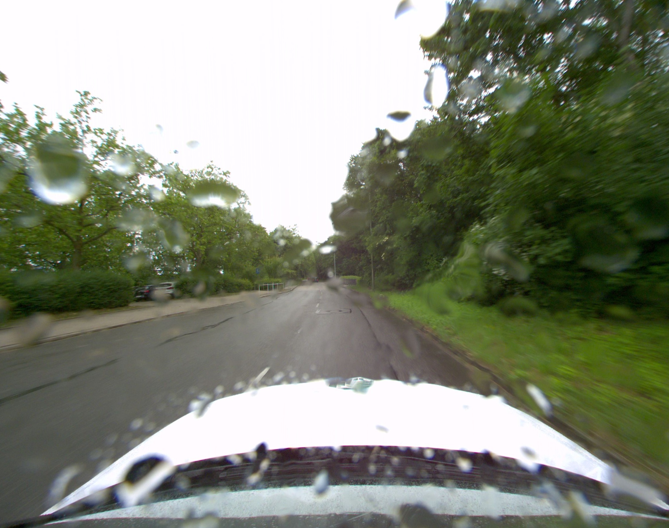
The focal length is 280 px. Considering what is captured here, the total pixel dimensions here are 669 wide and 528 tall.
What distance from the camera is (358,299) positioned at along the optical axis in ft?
62.9

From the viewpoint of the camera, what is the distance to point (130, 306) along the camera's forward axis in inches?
687

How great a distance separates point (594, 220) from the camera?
5552 millimetres

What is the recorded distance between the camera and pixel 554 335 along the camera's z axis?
15.7ft

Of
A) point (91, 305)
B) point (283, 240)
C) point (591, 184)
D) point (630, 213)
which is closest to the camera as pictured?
point (630, 213)

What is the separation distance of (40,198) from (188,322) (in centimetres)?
1046

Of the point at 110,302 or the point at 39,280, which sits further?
the point at 110,302

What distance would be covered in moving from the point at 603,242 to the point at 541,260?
1.18 m

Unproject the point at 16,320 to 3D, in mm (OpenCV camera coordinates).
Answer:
(-12704, 2263, 11898)

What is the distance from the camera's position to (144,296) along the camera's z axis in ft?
85.3

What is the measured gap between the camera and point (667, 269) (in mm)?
4890

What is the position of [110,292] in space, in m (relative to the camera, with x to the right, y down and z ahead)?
(-12.10, 1.58, 15.89)

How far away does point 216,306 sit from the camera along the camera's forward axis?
60.5ft

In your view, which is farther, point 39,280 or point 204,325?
point 39,280

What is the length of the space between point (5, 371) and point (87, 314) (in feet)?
32.9

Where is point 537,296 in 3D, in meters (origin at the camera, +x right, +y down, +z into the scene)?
(5.17, 0.82, 6.86)

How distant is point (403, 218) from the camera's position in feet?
64.2

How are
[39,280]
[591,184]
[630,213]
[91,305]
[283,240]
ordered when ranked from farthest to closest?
[283,240] > [91,305] > [39,280] > [591,184] > [630,213]

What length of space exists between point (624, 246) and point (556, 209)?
1440 millimetres

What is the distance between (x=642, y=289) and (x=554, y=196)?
243cm

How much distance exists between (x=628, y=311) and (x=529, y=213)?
9.28 feet

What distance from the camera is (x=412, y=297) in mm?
14285

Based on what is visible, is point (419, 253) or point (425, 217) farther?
point (419, 253)
